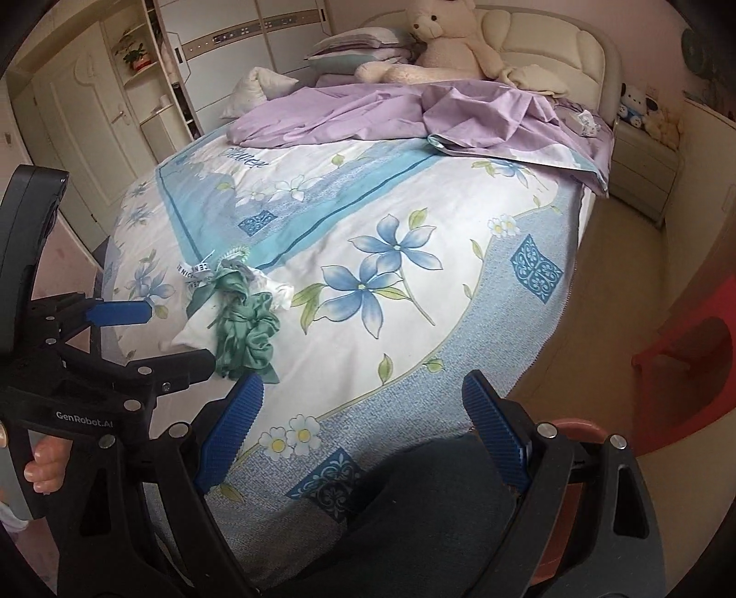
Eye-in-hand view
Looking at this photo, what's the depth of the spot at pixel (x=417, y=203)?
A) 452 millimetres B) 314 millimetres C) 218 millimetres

A)

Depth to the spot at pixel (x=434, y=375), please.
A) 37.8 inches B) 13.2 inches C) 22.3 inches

B)

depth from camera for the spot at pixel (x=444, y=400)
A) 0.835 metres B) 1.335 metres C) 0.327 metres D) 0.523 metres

C)

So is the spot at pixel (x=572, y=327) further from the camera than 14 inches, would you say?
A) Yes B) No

A)

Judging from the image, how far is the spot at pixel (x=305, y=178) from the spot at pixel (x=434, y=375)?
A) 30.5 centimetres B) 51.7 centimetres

B)

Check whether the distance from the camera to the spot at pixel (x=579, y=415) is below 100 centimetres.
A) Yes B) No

A)

